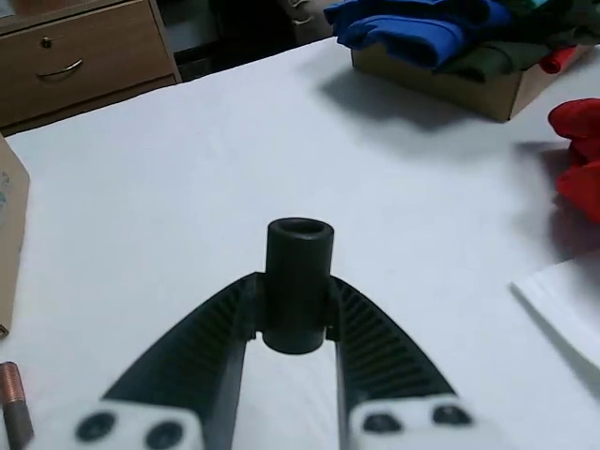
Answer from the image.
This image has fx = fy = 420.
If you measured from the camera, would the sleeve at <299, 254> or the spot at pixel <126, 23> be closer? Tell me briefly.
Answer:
Should be the sleeve at <299, 254>.
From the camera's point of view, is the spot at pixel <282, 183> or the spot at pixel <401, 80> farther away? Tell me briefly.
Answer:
The more distant is the spot at pixel <401, 80>.
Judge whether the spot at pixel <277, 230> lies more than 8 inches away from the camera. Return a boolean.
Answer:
False
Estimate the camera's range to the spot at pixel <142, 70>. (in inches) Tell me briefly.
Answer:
Close to 42.4 inches.
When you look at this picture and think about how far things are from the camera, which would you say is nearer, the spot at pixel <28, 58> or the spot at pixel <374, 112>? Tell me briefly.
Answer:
The nearer one is the spot at pixel <374, 112>.
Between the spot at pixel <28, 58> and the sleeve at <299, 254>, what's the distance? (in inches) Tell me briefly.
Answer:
~43.9 inches
